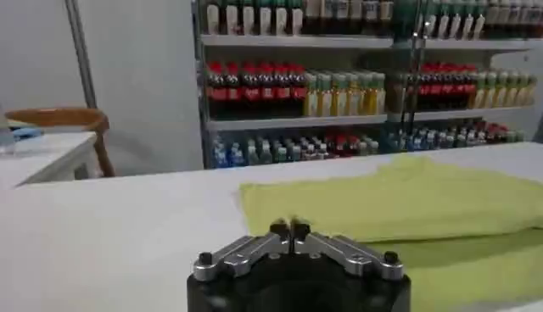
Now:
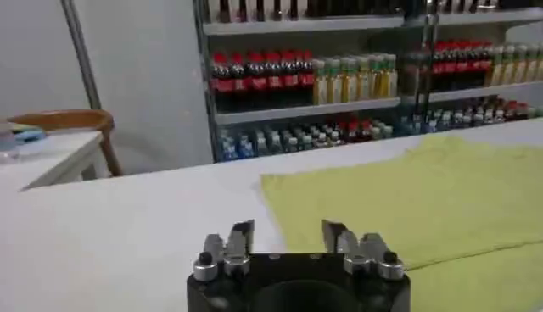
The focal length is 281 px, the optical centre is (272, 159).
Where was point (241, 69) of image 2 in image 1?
[235, 79]
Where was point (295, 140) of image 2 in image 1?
[285, 150]
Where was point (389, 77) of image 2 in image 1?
[378, 95]
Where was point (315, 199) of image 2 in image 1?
[288, 209]
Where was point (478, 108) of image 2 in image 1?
[461, 128]
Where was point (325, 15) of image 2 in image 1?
[318, 33]
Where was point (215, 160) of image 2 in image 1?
[204, 166]
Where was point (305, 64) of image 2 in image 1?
[297, 78]
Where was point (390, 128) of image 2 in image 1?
[376, 143]
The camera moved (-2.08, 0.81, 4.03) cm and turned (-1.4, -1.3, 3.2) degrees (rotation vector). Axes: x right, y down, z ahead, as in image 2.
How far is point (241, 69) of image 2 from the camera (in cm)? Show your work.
Match in image 1: (235, 79)
Lens distortion: small
With the camera's turn undone = (235, 79) rotated by (1.4, 1.3, -3.2) degrees = (237, 74)
Shift in y = 74 − 69 = 5 px, too small to triangulate
Estimated depth ≈ 118.0 cm
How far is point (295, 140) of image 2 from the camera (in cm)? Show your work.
Match in image 1: (285, 150)
Lens distortion: small
With the camera's turn undone = (285, 150) rotated by (1.4, 1.3, -3.2) degrees = (291, 142)
Shift in x = 291 − 295 = -4 px, too small to triangulate
Estimated depth ≈ 131.7 cm
